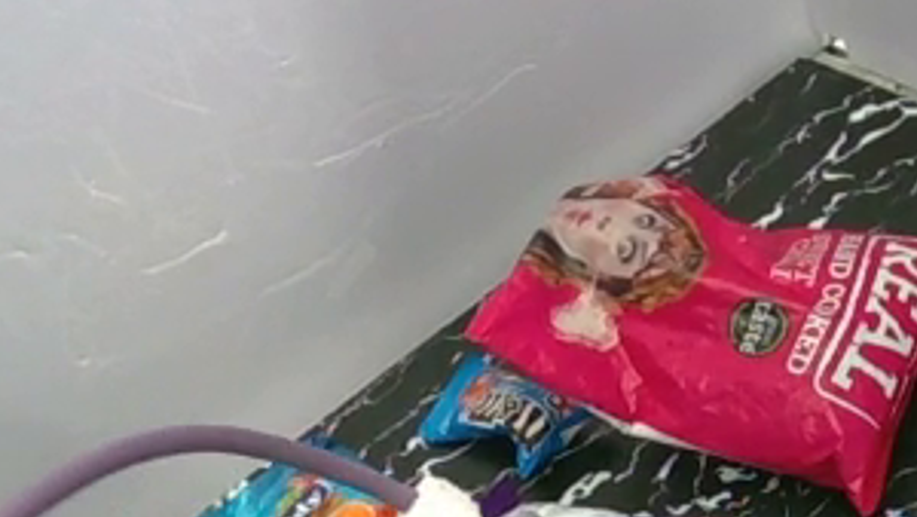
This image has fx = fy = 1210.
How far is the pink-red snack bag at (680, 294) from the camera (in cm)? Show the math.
Actual size ~ 21.8 cm
Edge pixels: (531, 242), (915, 376)
Apparent size = sqrt((915 - 531)**2 + (376 - 242)**2) = 407 px
Depth = focal length * actual size / apparent size = 1210 * 21.8 / 407 = 64.8 cm
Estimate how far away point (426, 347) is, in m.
0.843
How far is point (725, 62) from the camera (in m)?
0.886
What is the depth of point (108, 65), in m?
0.682
